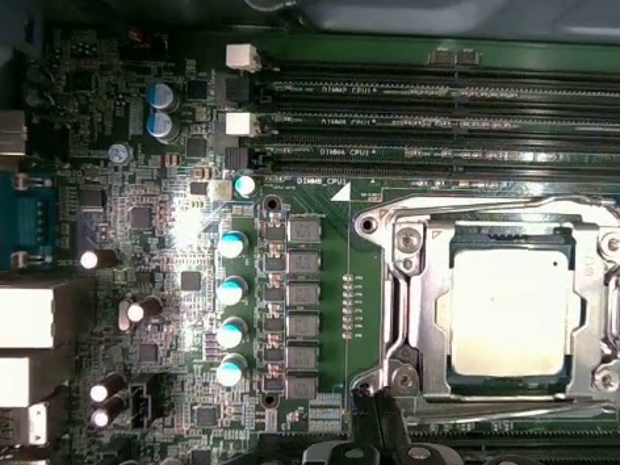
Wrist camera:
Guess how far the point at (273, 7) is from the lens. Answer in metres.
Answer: 0.157 metres
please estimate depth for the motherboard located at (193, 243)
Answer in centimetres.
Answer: 17.8 centimetres
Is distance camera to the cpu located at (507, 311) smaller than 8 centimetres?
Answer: No
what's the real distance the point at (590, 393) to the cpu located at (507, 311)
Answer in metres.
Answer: 0.042 metres
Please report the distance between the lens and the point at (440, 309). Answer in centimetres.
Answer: 17.1 centimetres
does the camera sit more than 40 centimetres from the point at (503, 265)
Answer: No
